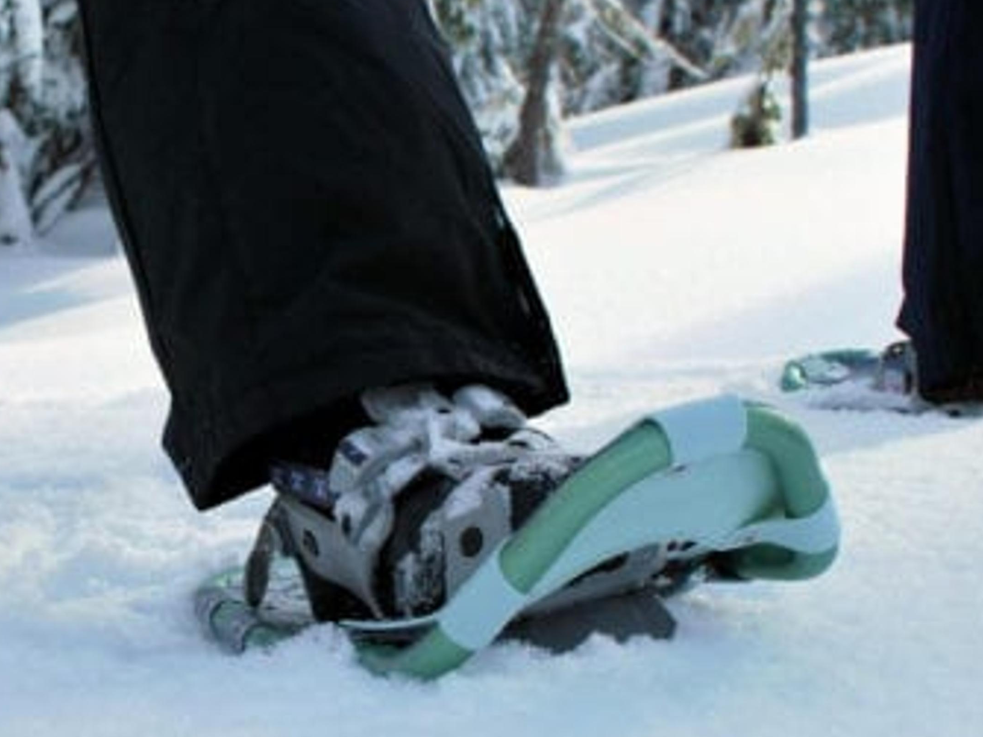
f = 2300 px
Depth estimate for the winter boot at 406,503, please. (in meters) approximately 1.637 meters
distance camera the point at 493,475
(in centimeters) approximately 161.0 centimeters
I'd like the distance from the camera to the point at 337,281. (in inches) approximately 66.0 inches
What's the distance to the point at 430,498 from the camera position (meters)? approximately 1.624 meters
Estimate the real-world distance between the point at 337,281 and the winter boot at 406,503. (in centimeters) approximately 17.2 centimeters
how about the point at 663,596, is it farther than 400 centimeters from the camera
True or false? false
